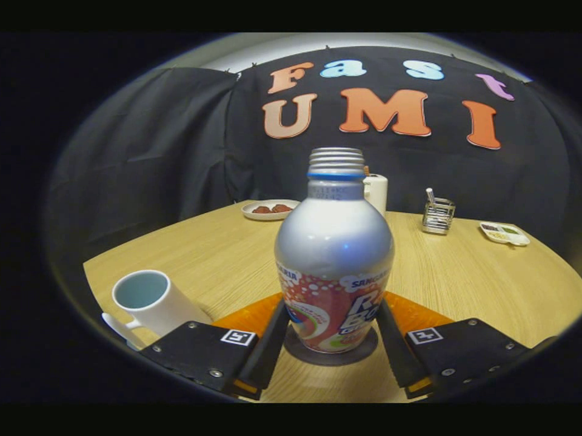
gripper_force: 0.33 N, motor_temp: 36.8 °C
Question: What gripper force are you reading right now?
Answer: My gripper force reading is 0.33 N.

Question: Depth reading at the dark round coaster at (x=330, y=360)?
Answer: about 5.0 inches

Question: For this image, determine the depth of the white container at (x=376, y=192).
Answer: about 18.8 inches

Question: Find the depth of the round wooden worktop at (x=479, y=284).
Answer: about 7.1 inches

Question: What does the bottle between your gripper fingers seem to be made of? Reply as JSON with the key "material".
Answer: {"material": "metal"}

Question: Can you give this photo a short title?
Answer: Gripper Around a Silver Bottle

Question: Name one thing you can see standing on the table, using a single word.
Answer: Mug

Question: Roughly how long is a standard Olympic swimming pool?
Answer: 50 metres

